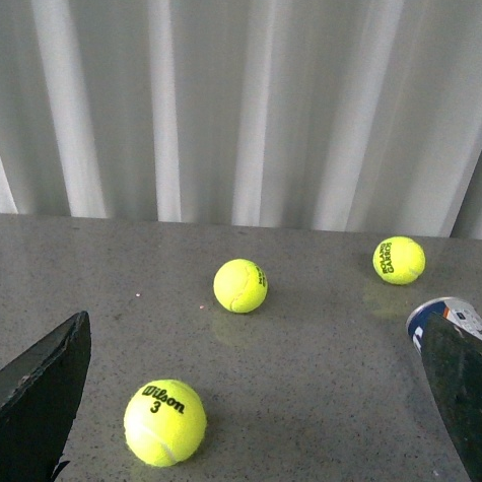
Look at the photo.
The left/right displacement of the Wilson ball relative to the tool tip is 4.9 cm left.
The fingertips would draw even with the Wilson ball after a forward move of 12.6 cm.
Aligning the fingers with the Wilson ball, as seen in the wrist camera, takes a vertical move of 20.9 cm down.
